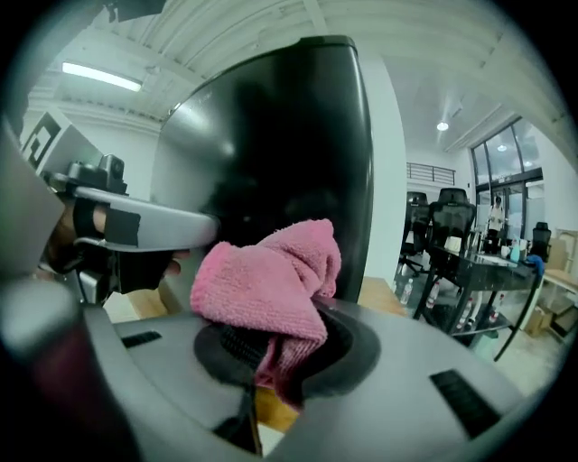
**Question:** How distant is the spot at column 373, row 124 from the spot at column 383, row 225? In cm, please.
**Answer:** approx 73.2 centimeters

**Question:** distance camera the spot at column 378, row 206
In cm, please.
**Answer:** About 80.2 centimeters.

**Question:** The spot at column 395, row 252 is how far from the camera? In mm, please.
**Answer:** 770 millimeters.

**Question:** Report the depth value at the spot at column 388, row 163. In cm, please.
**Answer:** The camera is 73.9 centimeters from the spot at column 388, row 163.

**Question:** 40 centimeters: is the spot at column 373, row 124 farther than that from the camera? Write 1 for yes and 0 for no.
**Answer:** 1

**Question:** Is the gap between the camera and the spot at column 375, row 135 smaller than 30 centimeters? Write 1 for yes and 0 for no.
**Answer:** 0

